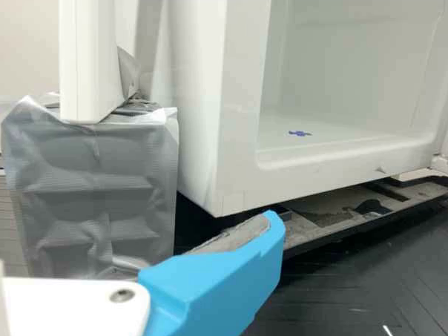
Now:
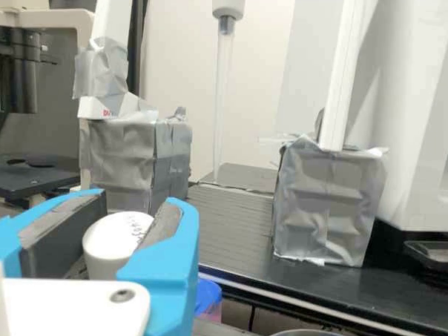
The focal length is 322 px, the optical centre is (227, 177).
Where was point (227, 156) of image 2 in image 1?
hidden
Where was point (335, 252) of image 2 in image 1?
[131, 267]
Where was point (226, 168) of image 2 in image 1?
hidden
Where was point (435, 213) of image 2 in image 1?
[255, 185]
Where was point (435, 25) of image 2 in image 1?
out of view
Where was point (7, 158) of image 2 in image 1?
out of view
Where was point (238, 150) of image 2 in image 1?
hidden
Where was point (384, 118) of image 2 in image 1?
[179, 59]
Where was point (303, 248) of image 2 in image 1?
[82, 273]
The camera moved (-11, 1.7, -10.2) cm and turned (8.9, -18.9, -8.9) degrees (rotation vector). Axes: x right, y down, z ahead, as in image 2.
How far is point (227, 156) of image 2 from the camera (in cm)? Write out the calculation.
In image 1: hidden, so can't triangulate
Depth ≈ 123.1 cm
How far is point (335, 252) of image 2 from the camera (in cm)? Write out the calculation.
In image 1: (131, 267)
Lens distortion: small
Corrected for the turn = (131, 267) rotated by (-8.9, 18.9, 8.9) degrees = (221, 310)
Parallax in x = 221 − 335 = -114 px
Pixels from centre = 221 − 227 = -6 px
Depth = (focal length × move right − pixels from centre × move ahead) / parallax = (322 × (-11) − (-6) × (-10.2)) / (-114) = (-3542 − 61.2) / (-114) = -3603.2 / (-114) = 31.6 cm
